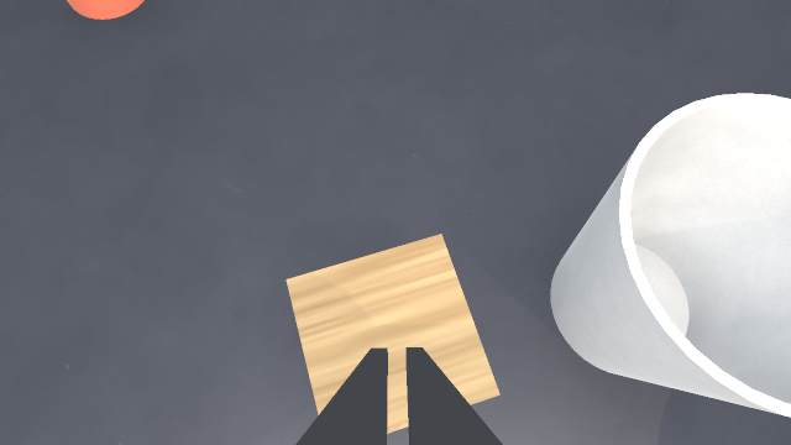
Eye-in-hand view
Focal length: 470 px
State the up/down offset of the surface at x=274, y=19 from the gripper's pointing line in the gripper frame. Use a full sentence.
In the tool frame, the up-or-down offset from the tool line to the surface at x=274, y=19 is 0.111 m up.

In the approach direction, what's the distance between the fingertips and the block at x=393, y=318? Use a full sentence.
The forward distance from the fingertips along the approach axis to the block at x=393, y=318 is 0.014 m.

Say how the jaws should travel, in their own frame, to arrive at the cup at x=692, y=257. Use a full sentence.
The TCP reaches the cup at x=692, y=257 after a tool-frame translation of 0.129 m to the right, 0.005 m up and 0.065 m forward.

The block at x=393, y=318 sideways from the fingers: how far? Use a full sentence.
The TCP must translate sideways to align with the block at x=393, y=318, by 0.001 m to the left.

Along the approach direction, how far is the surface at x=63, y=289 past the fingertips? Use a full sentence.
Moving straight along its axis, the tool tip reaches the level of the surface at x=63, y=289 after 0.069 m.

